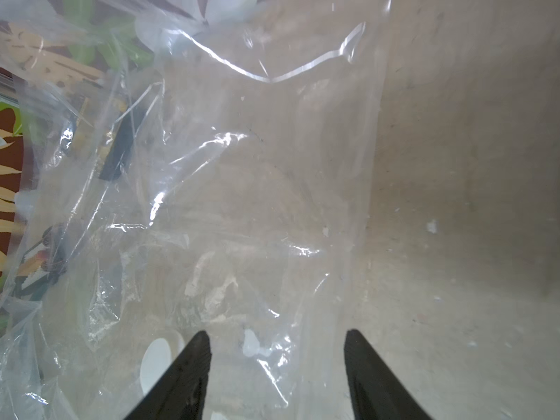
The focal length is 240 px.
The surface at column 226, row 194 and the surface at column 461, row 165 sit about 7.7 inches from each other.
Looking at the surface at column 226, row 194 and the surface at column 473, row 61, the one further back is the surface at column 226, row 194.
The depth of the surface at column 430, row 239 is 6.3 inches.
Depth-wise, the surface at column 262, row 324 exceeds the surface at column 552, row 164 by 2.5 inches.
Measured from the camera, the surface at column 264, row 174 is 8.9 inches away.
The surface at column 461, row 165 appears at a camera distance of 6.3 inches.
